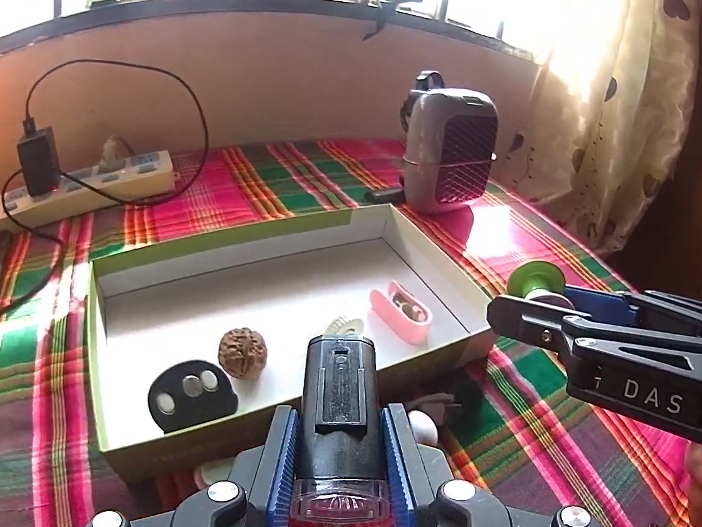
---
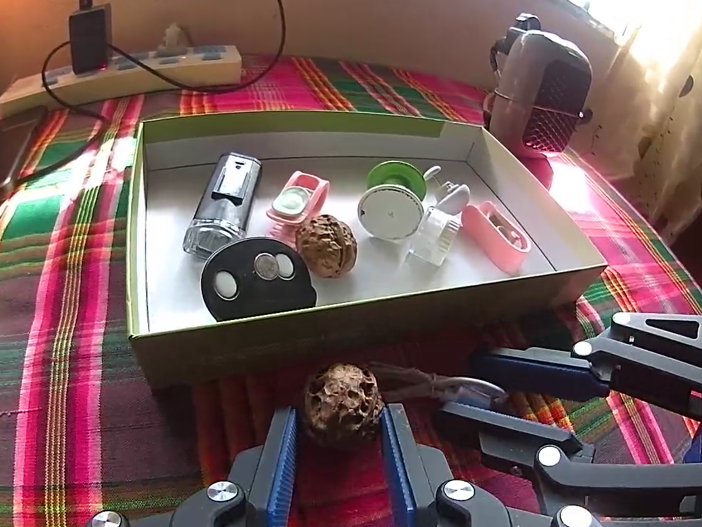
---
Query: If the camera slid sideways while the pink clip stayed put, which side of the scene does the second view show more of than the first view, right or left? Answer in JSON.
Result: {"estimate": "left"}
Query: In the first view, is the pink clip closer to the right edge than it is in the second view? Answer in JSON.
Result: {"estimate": "no"}
